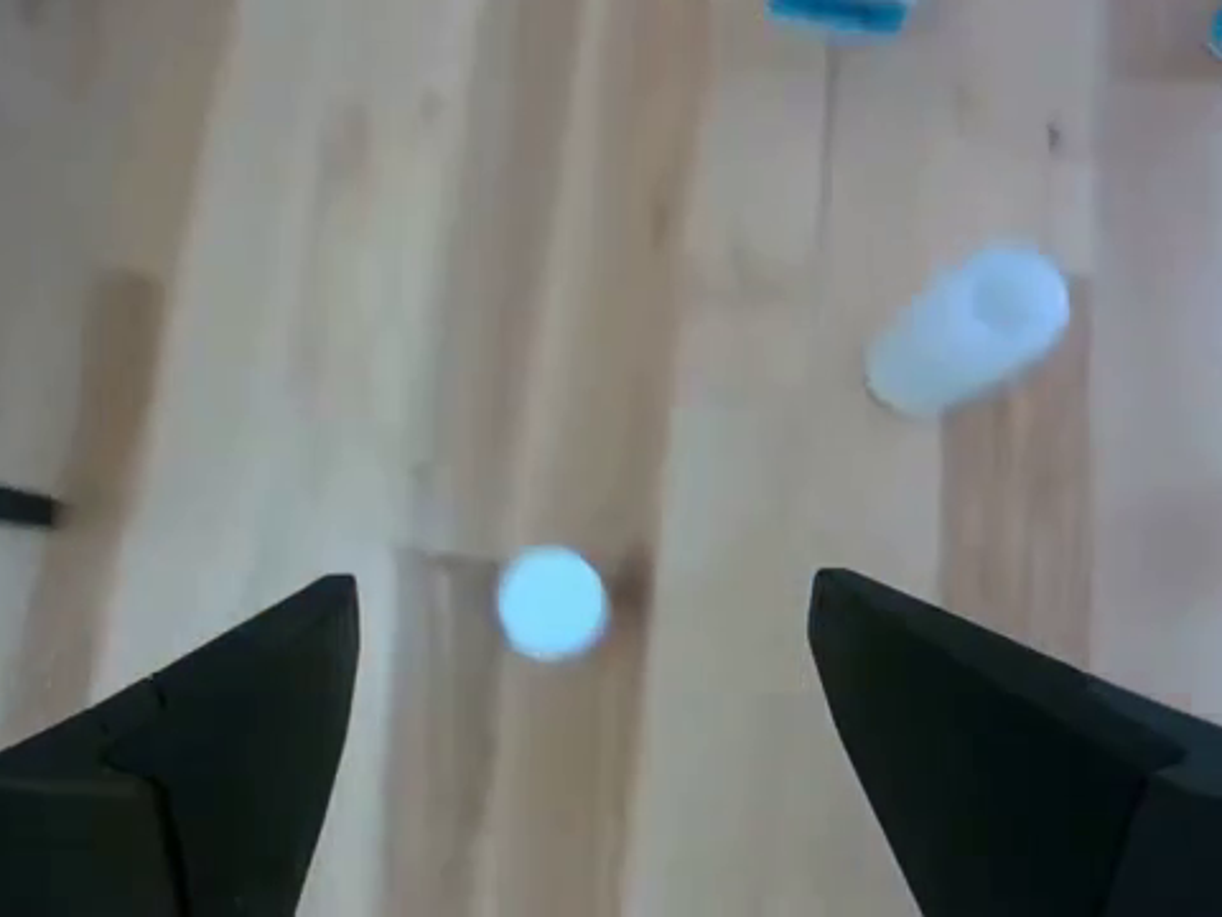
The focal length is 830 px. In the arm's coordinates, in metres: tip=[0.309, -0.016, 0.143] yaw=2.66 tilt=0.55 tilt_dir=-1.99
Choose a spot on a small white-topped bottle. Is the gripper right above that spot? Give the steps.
Small white-topped bottle: pixel (553, 604)
Where the gripper would land: (567, 624)
Gap right in the image ≈ -0.002 m
Gap up in the image ≈ 0.004 m
Image right, in the arm's axes = (cos(yaw), sin(yaw)) = (cos(2.66), sin(2.66)) = (-0.886, 0.463)
Image up, in the arm's axes = (-sin(yaw), cos(yaw)) = (-0.463, -0.886)
Move = gap right × image right + gap up × image up = -0.002 × (-0.886, 0.463) + 0.004 × (-0.463, -0.886) = (0.000, -0.004) m
New position = tip + move = (0.309, -0.016) + (0.000, -0.004) = (0.309, -0.020) m
Distance to move = √(0.000² + (-0.004)²) = 0.004 m
Lined up (within 0.02 m)? 0.004 < 0.02, so yes
